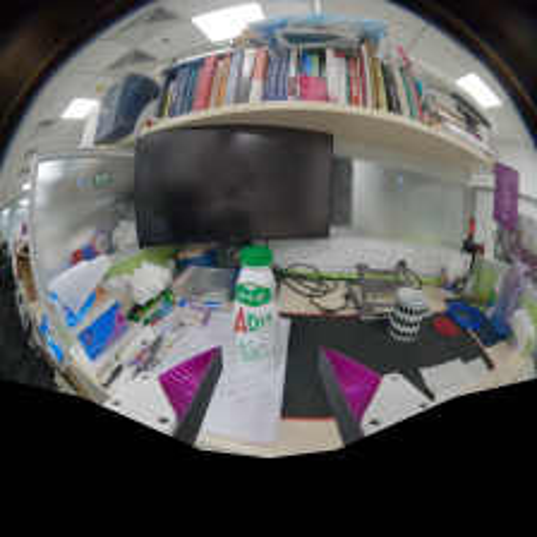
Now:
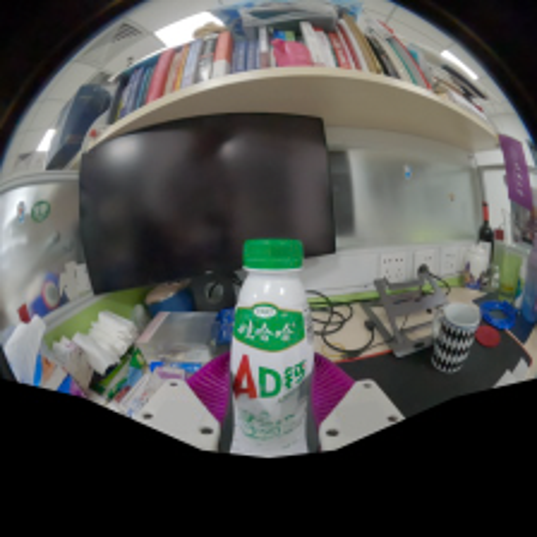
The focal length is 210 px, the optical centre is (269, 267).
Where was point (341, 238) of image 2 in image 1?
[336, 228]
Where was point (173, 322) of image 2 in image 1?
[201, 273]
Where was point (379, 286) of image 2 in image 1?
[360, 269]
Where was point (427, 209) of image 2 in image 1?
[415, 215]
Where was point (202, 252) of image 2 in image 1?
[230, 225]
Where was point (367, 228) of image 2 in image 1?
[359, 223]
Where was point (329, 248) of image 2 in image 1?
[324, 234]
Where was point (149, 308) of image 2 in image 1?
[180, 262]
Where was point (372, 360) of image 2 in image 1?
[341, 319]
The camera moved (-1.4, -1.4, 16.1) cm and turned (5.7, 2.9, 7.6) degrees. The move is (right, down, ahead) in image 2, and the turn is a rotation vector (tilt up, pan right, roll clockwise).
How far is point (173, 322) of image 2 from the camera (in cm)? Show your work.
In image 1: (201, 273)
Lens distortion: too large to triangulate
Depth by eye ≈ 40.6 cm
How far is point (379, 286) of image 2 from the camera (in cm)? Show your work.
In image 1: (360, 269)
Lens distortion: too large to triangulate
Depth by eye ≈ 44.1 cm
